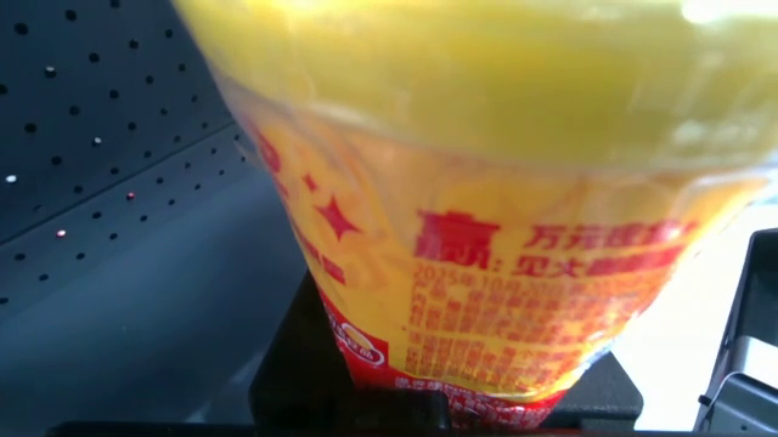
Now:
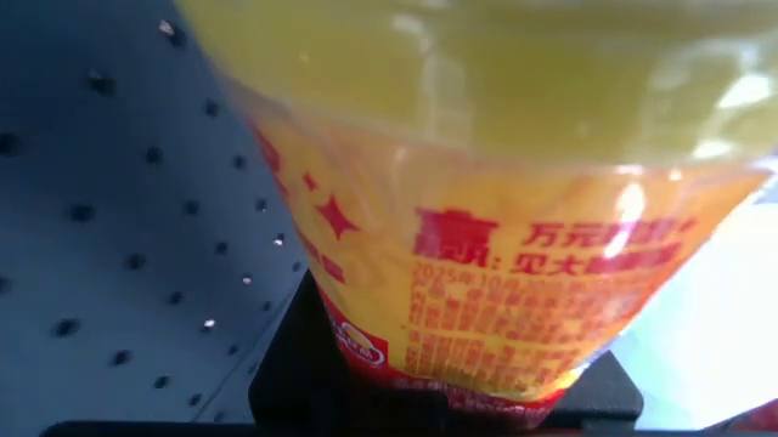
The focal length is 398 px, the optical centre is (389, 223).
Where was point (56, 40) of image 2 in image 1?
out of view
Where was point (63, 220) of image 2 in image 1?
out of view
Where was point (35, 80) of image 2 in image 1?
out of view
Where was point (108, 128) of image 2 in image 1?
out of view
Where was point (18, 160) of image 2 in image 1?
out of view
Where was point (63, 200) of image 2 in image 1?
out of view
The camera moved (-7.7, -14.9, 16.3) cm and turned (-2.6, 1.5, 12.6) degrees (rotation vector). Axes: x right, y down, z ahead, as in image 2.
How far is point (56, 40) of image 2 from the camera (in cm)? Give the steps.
Match in image 1: out of view, so can't triangulate
Depth by eye ≈ 9.0 cm
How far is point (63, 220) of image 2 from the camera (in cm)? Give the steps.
Match in image 1: out of view, so can't triangulate
Depth by eye ≈ 10.1 cm
